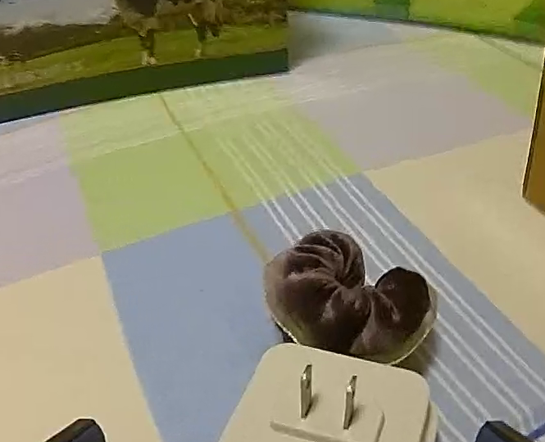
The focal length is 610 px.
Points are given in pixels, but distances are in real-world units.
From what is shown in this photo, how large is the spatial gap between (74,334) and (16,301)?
1.52 inches

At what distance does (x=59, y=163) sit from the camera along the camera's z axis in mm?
353

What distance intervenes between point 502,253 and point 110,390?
0.183m

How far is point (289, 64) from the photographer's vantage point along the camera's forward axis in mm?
443

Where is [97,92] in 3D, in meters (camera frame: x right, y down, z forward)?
(-0.123, -0.092, 0.412)

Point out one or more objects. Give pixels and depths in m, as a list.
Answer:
- dark purple velvet scrunchie (350, 299): 0.195 m

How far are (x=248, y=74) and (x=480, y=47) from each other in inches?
8.20

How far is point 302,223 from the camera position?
0.294 meters

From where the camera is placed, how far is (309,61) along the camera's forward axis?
18.25 inches

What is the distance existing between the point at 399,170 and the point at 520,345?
0.135m

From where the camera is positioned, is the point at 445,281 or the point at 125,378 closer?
the point at 125,378

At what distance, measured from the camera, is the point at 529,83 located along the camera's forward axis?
0.435m

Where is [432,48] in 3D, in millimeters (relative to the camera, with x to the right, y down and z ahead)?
(133, -147, 489)

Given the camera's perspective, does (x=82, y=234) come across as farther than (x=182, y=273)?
Yes

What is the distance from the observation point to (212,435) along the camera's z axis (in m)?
0.197

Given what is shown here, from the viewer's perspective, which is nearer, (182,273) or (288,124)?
(182,273)

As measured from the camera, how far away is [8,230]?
0.977 ft

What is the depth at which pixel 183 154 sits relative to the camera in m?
0.352
